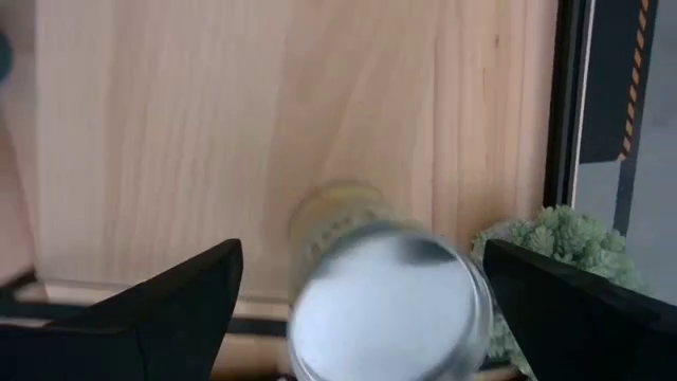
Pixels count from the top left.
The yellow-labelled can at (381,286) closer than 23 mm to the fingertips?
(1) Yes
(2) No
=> (1)
